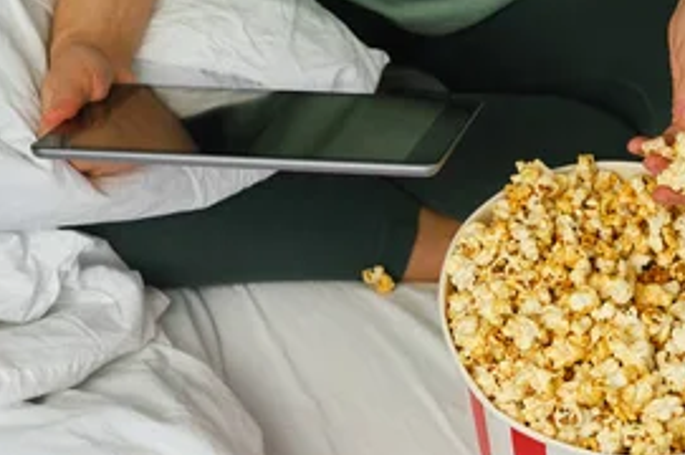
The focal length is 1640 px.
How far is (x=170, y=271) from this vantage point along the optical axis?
1.06 m

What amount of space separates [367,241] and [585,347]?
294 mm

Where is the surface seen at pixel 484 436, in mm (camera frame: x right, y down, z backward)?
(76, 111, -872)

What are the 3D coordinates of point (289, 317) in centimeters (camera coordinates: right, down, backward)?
(-4, 6, -108)

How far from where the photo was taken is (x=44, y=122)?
0.93 meters

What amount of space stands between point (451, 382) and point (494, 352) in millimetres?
220

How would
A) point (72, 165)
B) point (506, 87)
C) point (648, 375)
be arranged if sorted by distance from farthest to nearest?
point (506, 87), point (72, 165), point (648, 375)

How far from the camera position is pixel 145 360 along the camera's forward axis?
0.99 metres

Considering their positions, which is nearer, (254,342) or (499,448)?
(499,448)

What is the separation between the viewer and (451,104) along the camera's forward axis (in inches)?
35.4

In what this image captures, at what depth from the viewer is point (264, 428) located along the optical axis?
1.02m

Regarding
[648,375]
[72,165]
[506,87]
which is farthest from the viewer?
[506,87]

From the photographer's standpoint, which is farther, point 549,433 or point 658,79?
point 658,79

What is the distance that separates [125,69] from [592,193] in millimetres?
302

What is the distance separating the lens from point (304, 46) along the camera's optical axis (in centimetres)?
100

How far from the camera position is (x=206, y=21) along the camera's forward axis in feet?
3.31

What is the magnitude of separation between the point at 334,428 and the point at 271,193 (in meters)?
0.16

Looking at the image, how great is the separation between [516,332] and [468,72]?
1.18ft

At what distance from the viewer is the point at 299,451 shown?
1009 millimetres

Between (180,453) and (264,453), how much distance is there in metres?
0.10

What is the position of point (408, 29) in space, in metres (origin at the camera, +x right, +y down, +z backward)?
(0.04, -0.14, -1.13)

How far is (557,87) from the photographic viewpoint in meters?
1.10

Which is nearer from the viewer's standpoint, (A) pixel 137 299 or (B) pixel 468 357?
(B) pixel 468 357
